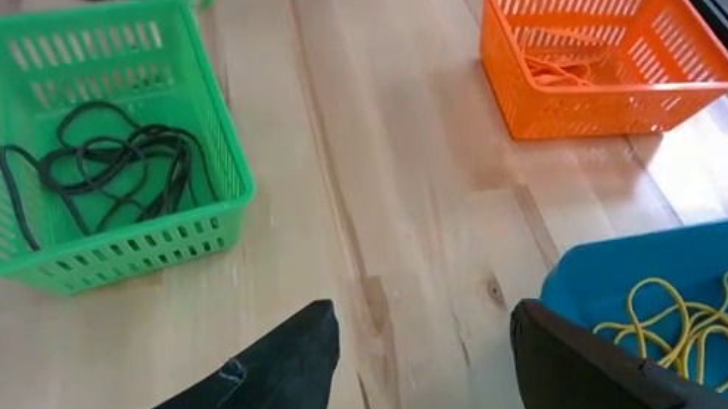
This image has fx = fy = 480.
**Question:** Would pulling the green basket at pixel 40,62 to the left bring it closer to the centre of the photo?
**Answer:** No

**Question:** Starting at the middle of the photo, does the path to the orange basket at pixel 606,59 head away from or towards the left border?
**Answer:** Away from

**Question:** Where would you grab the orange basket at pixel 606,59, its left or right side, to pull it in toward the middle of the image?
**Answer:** Left

